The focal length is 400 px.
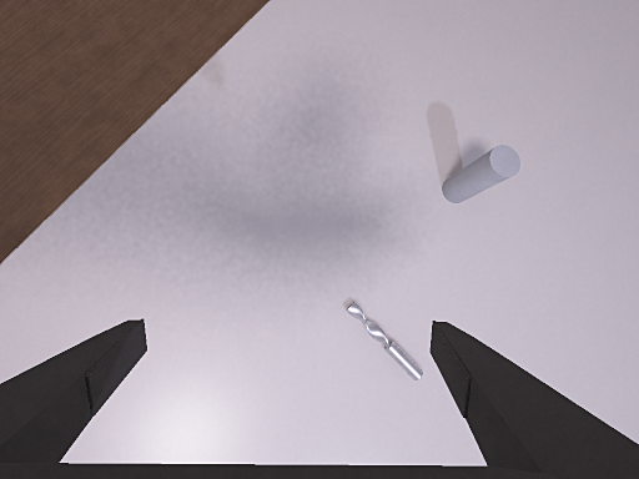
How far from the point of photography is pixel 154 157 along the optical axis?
351 mm

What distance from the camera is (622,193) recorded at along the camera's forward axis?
444mm

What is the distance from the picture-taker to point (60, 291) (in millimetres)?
318

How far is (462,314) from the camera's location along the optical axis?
381 millimetres

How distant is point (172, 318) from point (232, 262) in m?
0.067

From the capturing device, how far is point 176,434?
1.036 feet

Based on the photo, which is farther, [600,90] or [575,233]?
[600,90]

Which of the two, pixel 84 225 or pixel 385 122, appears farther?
pixel 385 122

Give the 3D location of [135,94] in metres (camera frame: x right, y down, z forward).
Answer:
(-0.567, -0.448, 1.234)

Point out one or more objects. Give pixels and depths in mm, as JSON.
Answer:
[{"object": "cylinder", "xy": [482, 174], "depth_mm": 337}]

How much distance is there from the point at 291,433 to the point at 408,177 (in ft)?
0.842

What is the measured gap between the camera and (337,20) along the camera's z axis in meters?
0.413

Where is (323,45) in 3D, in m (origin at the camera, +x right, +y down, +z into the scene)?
(0.004, -0.196, 0.405)

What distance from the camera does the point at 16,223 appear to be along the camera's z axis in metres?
1.104

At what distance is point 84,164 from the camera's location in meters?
1.167

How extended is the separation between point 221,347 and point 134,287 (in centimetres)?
8.7

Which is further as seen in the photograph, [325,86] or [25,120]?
[25,120]

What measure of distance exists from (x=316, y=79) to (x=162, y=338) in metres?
0.279
